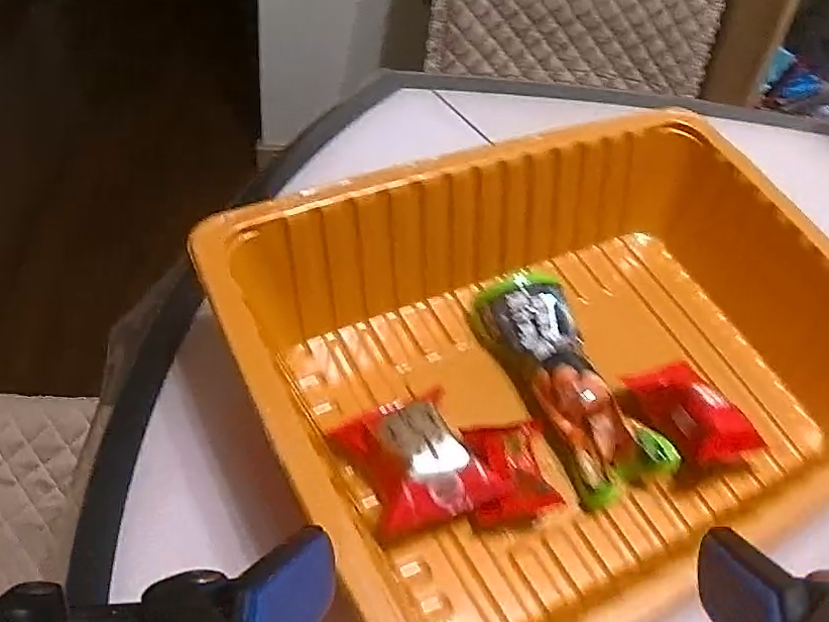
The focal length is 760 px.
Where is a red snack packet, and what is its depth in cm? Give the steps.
Location: (708, 430)
Edge pixels: (645, 372), (737, 458)
Size in the image = sqrt((737 - 645)**2 + (458 - 372)**2) = 126 px
Actual size ~ 5.6 cm
Depth = focal length * actual size / size in the image = 760 * 5.6 / 126 = 33.8 cm
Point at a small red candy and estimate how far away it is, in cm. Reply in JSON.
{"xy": [500, 448], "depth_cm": 29.9}
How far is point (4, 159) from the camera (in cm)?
140.5
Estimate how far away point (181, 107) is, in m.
1.58
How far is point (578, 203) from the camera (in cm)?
38.3
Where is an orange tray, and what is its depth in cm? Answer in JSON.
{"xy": [338, 294], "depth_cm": 33.3}
